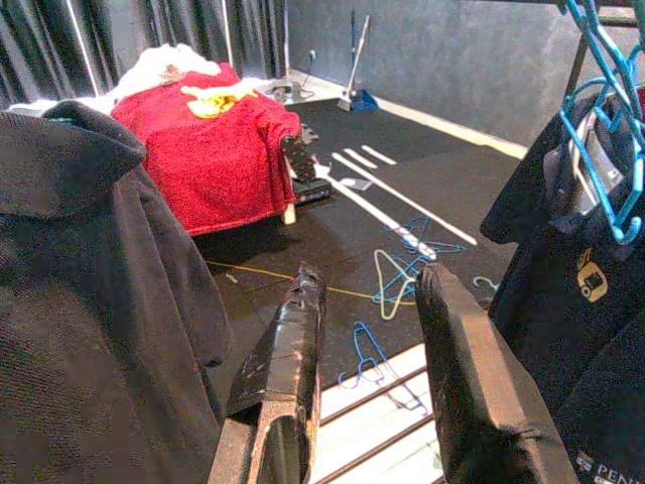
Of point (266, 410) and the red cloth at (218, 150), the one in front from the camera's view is point (266, 410).
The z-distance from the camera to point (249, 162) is one hundred twenty-four centimetres.
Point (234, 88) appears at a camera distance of one hundred forty centimetres.
